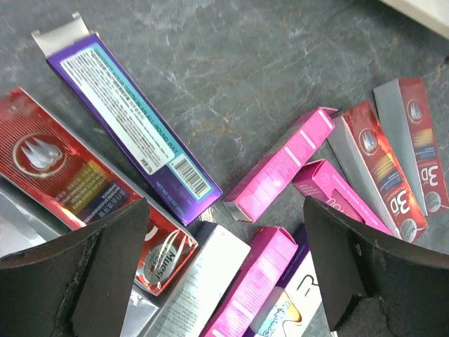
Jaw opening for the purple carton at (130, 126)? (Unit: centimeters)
4.6

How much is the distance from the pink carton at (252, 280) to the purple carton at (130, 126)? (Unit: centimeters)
18.5

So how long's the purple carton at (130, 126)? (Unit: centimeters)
20.7

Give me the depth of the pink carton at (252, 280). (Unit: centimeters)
26.7

